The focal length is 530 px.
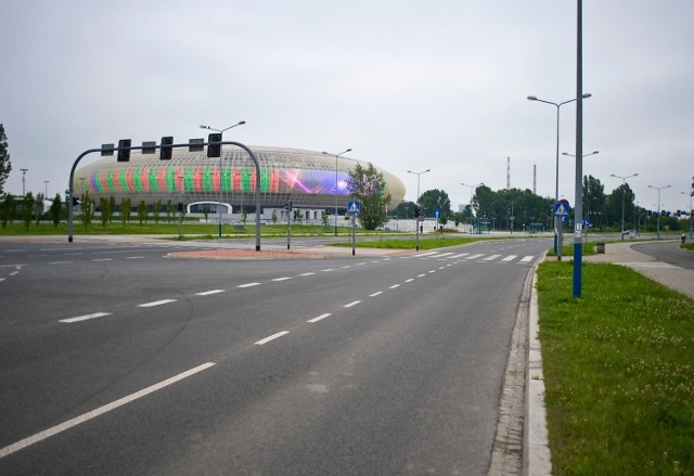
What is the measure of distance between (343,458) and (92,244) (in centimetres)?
3621

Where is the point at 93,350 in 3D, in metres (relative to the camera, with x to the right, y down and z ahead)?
(-3.22, 1.43, 6.69)

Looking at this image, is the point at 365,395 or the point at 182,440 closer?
the point at 182,440

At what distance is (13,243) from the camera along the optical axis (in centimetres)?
3481

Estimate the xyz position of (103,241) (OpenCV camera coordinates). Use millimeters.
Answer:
(-18406, 246, 39781)

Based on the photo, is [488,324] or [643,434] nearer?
[643,434]

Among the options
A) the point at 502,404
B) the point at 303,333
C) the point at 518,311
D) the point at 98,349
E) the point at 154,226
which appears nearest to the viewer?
the point at 502,404

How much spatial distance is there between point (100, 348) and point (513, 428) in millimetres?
5186

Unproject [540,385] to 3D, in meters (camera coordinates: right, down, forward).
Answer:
(1.95, 1.49, 5.30)

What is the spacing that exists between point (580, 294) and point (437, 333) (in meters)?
5.23

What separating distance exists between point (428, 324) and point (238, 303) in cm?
427

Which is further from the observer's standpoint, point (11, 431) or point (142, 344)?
point (142, 344)

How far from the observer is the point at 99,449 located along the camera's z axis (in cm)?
381

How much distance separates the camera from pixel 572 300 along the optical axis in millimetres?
11352

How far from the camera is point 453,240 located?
5903 centimetres

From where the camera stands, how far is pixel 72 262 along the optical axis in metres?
21.1

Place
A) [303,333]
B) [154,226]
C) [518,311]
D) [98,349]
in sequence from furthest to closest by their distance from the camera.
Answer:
[154,226] → [518,311] → [303,333] → [98,349]

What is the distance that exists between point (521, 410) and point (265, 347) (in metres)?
3.53

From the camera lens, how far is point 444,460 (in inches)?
149

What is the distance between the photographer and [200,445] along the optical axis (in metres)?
3.95

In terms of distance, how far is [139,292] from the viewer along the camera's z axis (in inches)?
494

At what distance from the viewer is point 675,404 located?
4.43 metres

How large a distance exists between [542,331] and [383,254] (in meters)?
25.3
